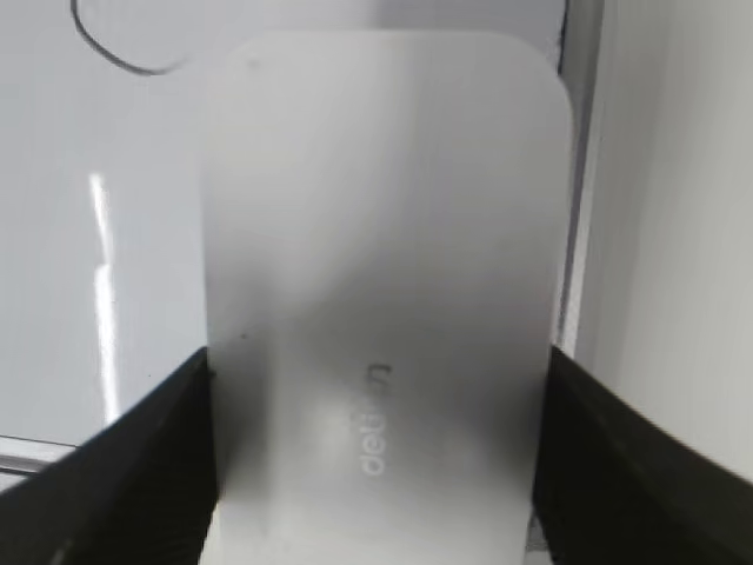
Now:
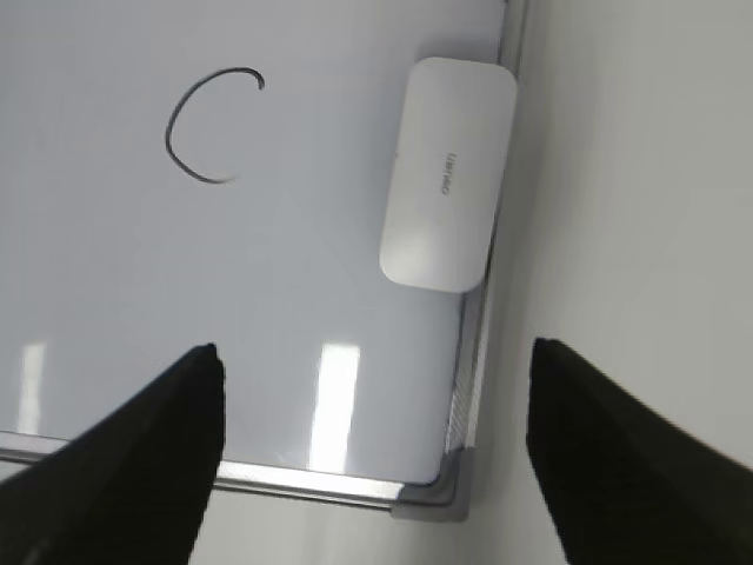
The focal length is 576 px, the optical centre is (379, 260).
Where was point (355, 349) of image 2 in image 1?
hidden
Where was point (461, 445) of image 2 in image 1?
hidden
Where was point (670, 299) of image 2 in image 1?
out of view
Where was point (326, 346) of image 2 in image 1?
hidden
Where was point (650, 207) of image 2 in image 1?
out of view
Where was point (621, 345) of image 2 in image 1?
out of view
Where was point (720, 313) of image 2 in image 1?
out of view
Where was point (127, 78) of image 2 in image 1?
out of view
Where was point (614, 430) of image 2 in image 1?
on the gripper
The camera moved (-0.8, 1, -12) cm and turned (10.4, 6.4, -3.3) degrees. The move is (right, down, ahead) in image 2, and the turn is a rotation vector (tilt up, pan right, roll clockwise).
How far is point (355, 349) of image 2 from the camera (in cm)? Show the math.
In image 1: hidden, so can't triangulate
Depth by eye ≈ 35.4 cm
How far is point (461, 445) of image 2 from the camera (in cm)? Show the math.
In image 1: hidden, so can't triangulate
Depth by eye ≈ 34.8 cm
